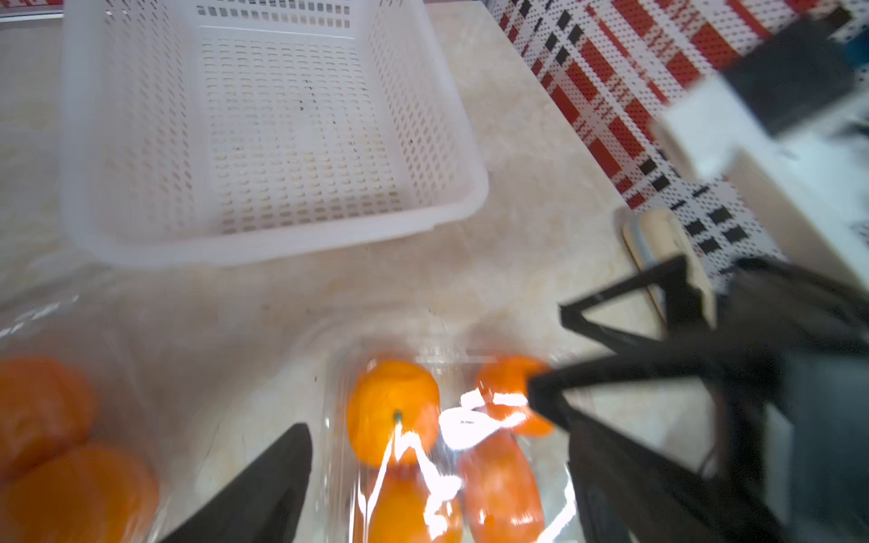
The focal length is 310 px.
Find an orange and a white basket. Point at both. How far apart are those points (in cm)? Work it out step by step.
Orange: at (393, 402), depth ~ 22.3 cm
White basket: at (267, 127), depth ~ 32.2 cm
Gap in the image plane ~ 27.5 cm
Depth gap = 32.2 - 22.3 = 9.9 cm
Straight-line distance = sqrt(gap in the image plane**2 + depth gap**2) = sqrt(27.5**2 + 9.9**2) = 29.2 cm
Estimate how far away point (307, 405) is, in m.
0.251
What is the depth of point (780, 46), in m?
0.100
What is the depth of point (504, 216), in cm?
38.2
